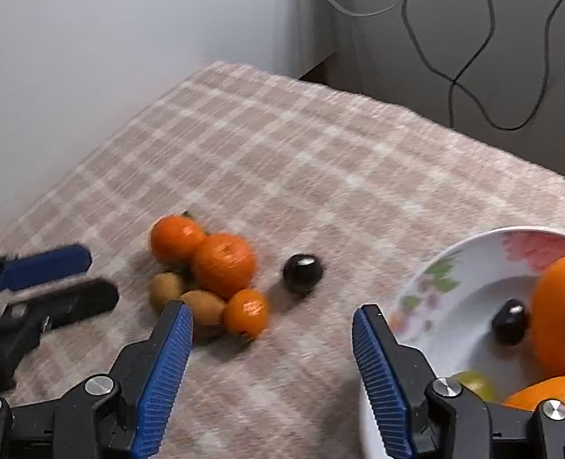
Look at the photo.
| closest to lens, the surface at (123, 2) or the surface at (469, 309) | the surface at (469, 309) |
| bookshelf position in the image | not in view |
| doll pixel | not found |
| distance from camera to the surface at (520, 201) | 0.24 metres |
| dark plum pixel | (510, 321) |
